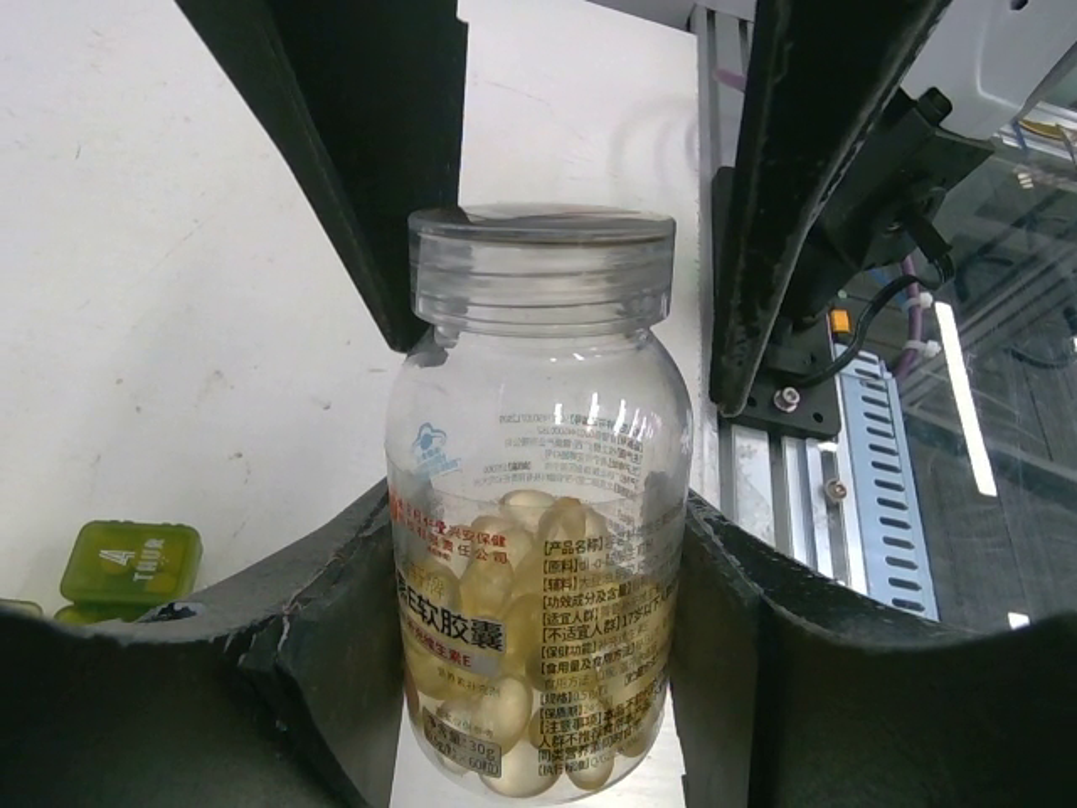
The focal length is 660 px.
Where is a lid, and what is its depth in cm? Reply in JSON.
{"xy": [525, 270], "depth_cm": 8.4}
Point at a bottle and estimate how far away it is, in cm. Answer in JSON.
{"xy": [541, 430], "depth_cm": 9.1}
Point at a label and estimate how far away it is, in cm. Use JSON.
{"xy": [473, 753], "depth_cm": 10.5}
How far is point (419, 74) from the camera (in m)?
0.100
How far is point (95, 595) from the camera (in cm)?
22.4
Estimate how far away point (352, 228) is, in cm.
9.4
